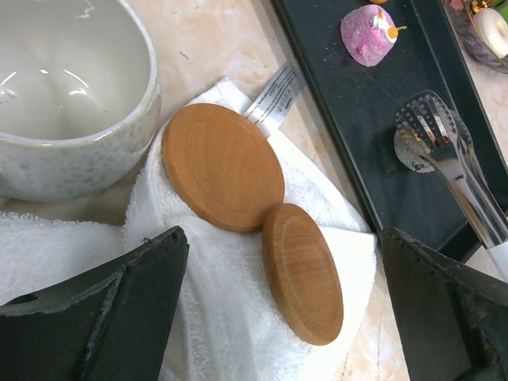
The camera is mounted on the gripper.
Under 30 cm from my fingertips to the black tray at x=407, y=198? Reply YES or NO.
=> YES
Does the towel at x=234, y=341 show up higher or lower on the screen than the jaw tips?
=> Lower
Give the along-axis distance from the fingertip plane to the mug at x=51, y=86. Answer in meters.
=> 0.084 m
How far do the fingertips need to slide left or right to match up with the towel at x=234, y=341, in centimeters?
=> Left by 2.1 cm
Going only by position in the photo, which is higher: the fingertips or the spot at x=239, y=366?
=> The fingertips
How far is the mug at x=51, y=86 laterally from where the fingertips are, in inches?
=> Left by 5.1 in
